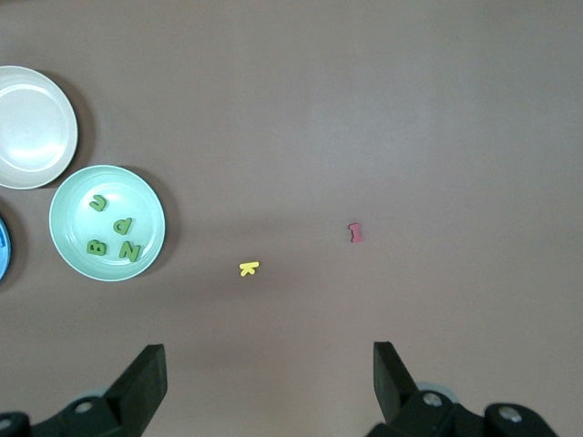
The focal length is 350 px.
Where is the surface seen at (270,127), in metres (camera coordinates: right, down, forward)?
(-0.039, -0.156, 0.591)

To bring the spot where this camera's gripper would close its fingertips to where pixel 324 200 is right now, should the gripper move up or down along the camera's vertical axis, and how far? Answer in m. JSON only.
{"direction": "up", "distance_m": 0.093}

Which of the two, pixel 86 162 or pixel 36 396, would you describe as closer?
pixel 86 162

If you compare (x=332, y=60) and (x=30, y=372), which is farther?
(x=30, y=372)

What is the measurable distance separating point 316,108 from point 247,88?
4.71 inches

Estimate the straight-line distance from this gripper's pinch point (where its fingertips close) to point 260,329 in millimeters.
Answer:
493

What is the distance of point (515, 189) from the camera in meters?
0.596

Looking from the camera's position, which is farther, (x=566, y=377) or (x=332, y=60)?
(x=566, y=377)

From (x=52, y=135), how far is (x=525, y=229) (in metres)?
0.825

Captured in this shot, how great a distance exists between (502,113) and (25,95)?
0.794 metres

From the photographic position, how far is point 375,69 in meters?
0.576

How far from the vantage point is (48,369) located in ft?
2.144

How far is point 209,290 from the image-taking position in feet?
2.060

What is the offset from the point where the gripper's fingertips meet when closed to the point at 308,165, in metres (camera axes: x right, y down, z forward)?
(0.036, -0.152, 0.434)

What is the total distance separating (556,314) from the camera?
0.621 m

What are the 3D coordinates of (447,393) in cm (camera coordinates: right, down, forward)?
(28.3, 31.9, 64.1)

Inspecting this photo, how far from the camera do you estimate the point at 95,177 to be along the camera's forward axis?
59.3 cm

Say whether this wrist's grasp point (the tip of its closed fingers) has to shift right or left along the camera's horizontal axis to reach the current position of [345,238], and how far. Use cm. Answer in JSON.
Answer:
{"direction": "right", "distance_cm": 10.1}

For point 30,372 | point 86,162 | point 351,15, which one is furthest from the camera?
point 30,372

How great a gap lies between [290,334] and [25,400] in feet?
1.707

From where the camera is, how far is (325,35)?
57.1 cm

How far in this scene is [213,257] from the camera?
24.40 inches

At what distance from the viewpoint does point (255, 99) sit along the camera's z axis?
0.586 m

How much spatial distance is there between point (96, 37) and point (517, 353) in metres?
0.914

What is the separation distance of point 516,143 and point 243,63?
1.559 feet

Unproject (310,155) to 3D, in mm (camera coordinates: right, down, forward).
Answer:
(28, -109, 595)

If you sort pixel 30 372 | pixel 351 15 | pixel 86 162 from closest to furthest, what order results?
pixel 351 15, pixel 86 162, pixel 30 372
